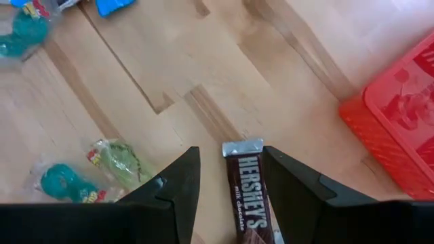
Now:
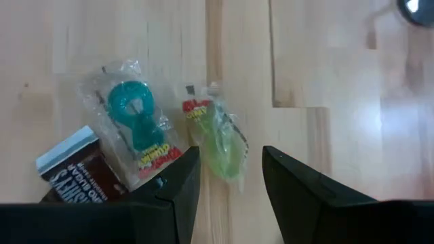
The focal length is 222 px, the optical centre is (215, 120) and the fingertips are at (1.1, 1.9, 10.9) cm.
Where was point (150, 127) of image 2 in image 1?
[76, 190]
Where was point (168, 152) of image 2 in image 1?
[97, 197]
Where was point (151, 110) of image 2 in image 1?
[72, 179]
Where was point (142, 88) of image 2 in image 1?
[59, 168]
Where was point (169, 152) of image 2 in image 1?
[98, 196]
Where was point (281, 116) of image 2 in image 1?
[168, 116]
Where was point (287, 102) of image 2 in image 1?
[165, 103]
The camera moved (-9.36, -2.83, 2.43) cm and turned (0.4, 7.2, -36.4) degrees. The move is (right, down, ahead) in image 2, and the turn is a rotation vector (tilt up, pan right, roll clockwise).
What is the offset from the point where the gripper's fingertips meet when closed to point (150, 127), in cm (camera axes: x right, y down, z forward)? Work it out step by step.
In image 1: (76, 190)
Lens distortion: small
Without the rotation = (76, 190) rotated by (-0.4, -7.2, 36.4) degrees = (18, 84)
Disparity in x = 18 - 150 = -132 px
Pixels from centre = 18 - 215 = -197 px
Depth = (focal length · move right - pixels from centre · move ahead) / disparity = (222 · (-9.36) - (-197) · 2.43) / (-132) = (-2077.92 - (-478.71)) / (-132) = -1599.21 / (-132) = 12.1 cm
Right of the camera = (x - centre x) · depth / focal length = (150 - 215) · 12.1 / 222 = -3.5 cm
Down from the camera = (y - centre y) · depth / focal length = (127 - 120) · 12.1 / 222 = 0.4 cm
From the fingertips = (right, down, depth) - fingertips = (-3.5, 0.4, 12.1) - (1.1, 1.9, 10.9) = (-4.6, -1.5, 1.2) cm
Between the fingers? no
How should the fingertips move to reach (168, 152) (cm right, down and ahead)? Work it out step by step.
In image 1: (97, 197)
Lens distortion: small
Without the rotation = (97, 197) rotated by (-0.4, -7.2, 36.4) degrees = (34, 104)
Disparity in x = 34 - 168 = -134 px
Pixels from centre = 34 - 215 = -181 px
Depth = (focal length · move right - pixels from centre · move ahead) / disparity = (222 · (-9.36) - (-181) · 2.43) / (-134) = (-2077.92 - (-439.83)) / (-134) = -1638.09 / (-134) = 12.2 cm
Right of the camera = (x - centre x) · depth / focal length = (168 - 215) · 12.2 / 222 = -2.6 cm
Down from the camera = (y - centre y) · depth / focal length = (152 - 120) · 12.2 / 222 = 1.8 cm
From the fingertips = (right, down, depth) - fingertips = (-2.6, 1.8, 12.2) - (1.1, 1.9, 10.9) = (-3.7, -0.1, 1.3) cm
Between the fingers? maybe
